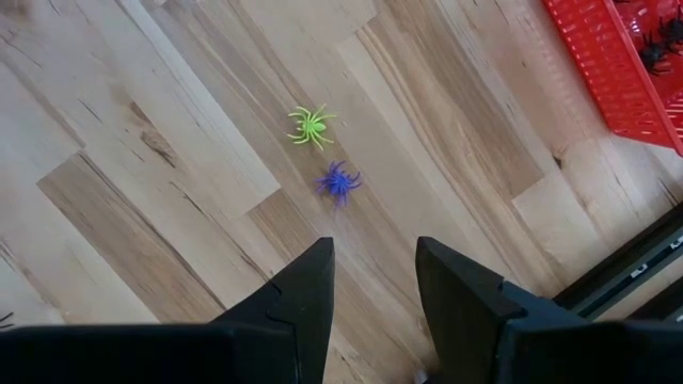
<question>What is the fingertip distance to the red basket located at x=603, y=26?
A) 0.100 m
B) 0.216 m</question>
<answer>B</answer>
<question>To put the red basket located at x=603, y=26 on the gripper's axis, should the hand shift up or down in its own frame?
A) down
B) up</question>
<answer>B</answer>
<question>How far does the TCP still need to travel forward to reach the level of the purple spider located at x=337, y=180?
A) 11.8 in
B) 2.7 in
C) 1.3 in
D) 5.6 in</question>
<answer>D</answer>
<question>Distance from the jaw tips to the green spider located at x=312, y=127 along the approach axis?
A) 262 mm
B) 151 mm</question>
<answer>B</answer>
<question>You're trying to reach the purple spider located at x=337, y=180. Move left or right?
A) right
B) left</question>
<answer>B</answer>
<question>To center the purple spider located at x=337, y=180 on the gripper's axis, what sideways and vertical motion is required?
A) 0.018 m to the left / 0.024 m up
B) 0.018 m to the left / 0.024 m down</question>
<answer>B</answer>
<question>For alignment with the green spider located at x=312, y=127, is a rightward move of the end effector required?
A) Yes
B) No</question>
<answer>B</answer>
